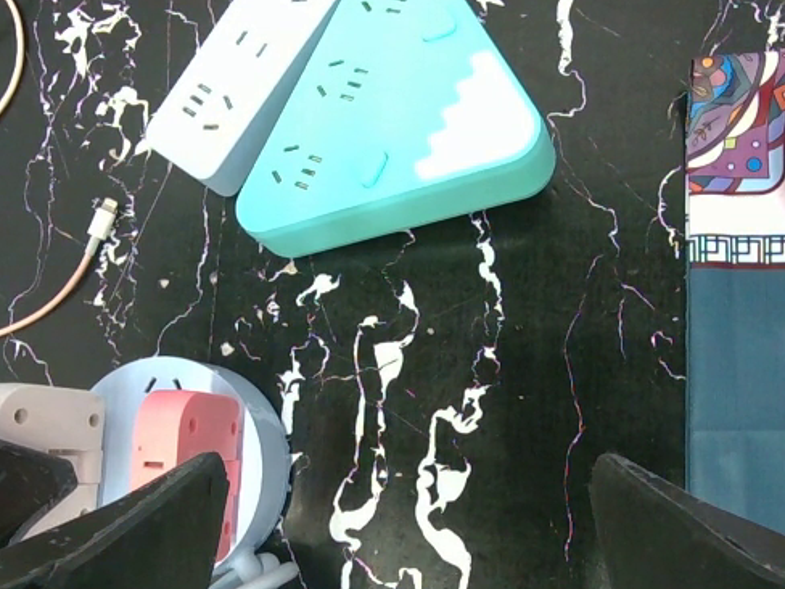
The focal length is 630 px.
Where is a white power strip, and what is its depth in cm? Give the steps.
Position in the image: (213, 123)
Opposite edges: (198, 49), (286, 99)
Size in the image = sqrt((286 - 198)^2 + (99 - 49)^2) = 101 px
True size ≈ 4.9 cm
Distance = focal length * true size / size in the image = 630 * 4.9 / 101 = 30.6 cm
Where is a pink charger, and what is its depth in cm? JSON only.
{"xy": [180, 425], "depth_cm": 21.1}
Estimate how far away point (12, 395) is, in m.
0.23
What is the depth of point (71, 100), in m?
0.33
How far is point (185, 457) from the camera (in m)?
0.21
